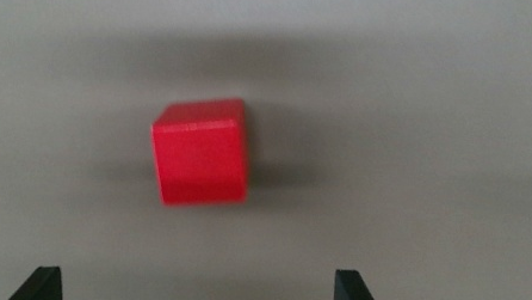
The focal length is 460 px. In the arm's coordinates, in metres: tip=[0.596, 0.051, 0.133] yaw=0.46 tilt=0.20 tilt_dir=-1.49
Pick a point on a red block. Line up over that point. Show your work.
Red block: at (197, 138)
Where the gripper would land: (222, 176)
Offset right in the picture ≈ -0.013 m
Offset up in the picture ≈ 0.022 m
Picture right, in the arm's axes = (cos(yaw), sin(yaw)) = (cos(0.46), sin(0.46)) = (0.896, 0.444)
Picture up, in the arm's axes = (-sin(yaw), cos(yaw)) = (-0.444, 0.896)
Move = offset right * picture right + offset up * picture up = -0.013 * (0.896, 0.444) + 0.022 * (-0.444, 0.896) = (-0.021, 0.014) m
Target = tip + move = (0.596, 0.051) + (-0.021, 0.014) = (0.575, 0.065) m
Length of the move = sqrt((-0.021)^2 + 0.014^2) = 0.025 m
Lined up before moving (within 0.02 m)? 0.025 >= 0.02, so no
